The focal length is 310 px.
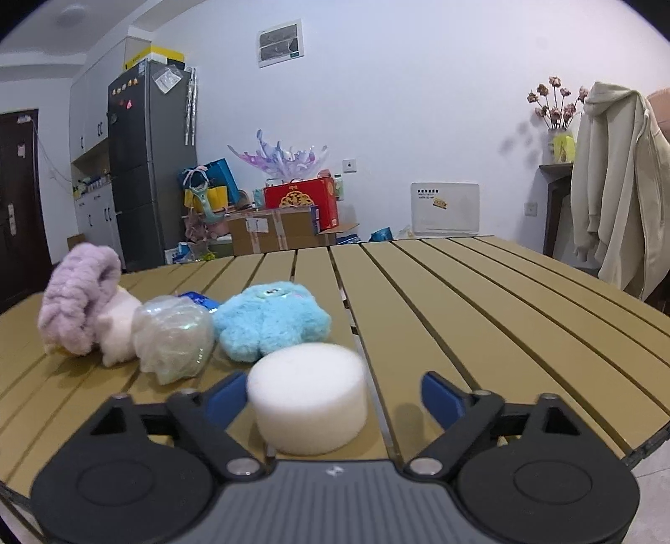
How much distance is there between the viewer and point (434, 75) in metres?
1.477

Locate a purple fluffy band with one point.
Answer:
(77,293)

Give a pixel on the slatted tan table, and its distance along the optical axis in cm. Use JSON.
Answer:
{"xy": [481, 317], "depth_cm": 24.3}

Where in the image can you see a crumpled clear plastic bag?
[173, 337]

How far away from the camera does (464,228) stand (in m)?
1.781

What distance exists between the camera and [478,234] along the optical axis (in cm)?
177.5

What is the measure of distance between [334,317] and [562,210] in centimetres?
193.0

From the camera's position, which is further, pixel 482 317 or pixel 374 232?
pixel 374 232

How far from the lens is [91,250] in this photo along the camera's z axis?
0.201m

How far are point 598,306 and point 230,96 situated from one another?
2471 millimetres

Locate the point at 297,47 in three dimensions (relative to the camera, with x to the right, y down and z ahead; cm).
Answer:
(-27.4, -175.3, 159.7)

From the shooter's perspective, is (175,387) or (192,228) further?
(192,228)

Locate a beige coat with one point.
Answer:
[619, 188]

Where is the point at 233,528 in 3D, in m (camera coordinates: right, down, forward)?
(-0.017, 0.036, 0.038)

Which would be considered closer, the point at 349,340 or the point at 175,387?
the point at 175,387

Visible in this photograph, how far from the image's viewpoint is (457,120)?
61.25 inches

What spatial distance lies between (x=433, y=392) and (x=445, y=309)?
0.164 metres

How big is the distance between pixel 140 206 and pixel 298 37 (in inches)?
64.13

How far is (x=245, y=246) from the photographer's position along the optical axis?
62.48 inches

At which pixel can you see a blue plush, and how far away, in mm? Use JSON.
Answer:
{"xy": [272, 320], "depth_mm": 205}

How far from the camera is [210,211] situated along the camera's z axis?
185.0cm

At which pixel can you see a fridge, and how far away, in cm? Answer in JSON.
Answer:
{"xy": [151, 167], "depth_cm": 168.7}

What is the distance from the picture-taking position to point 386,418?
0.490ft
